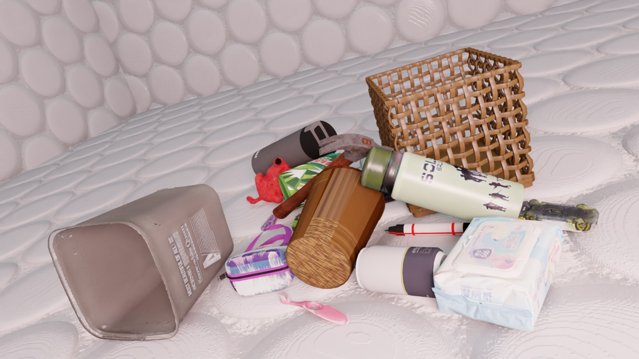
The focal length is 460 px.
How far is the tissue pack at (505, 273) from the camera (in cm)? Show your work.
Edges: (441, 263), (549, 288)
Physical span parallel to the image plane ~ 13.7 cm
Span in the image = sqrt((549 - 441)**2 + (288 - 263)**2) = 111 px
Depth = focal length * physical span / span in the image = 460 * 13.7 / 111 = 56.8 cm
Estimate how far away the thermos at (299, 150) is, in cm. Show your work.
Edges: (253, 171), (335, 130)
Physical span parallel to the image plane ~ 21.9 cm
Span in the image = sqrt((335 - 253)**2 + (171 - 130)**2) = 92 px
Depth = focal length * physical span / span in the image = 460 * 21.9 / 92 = 109.5 cm
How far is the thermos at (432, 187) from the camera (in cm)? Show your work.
Edges: (363, 165), (520, 210)
Physical span parallel to the image plane ~ 24.9 cm
Span in the image = sqrt((520 - 363)**2 + (210 - 165)**2) = 163 px
Depth = focal length * physical span / span in the image = 460 * 24.9 / 163 = 70.3 cm
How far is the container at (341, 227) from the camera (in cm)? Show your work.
Edges: (360, 170), (310, 285)
Physical span parallel to the image plane ~ 19.8 cm
Span in the image = sqrt((360 - 310)**2 + (285 - 170)**2) = 125 px
Depth = focal length * physical span / span in the image = 460 * 19.8 / 125 = 72.9 cm
